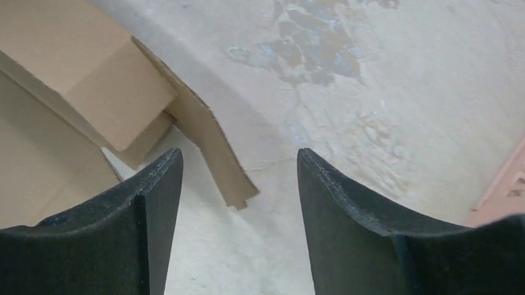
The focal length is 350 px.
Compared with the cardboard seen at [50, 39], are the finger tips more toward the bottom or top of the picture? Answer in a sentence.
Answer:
The finger tips are nearer the bottom of the picture than the cardboard seen at [50, 39].
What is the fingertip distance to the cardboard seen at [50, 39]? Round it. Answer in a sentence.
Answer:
Measured at the fingertips, my distance to the cardboard seen at [50, 39] is 11 cm.
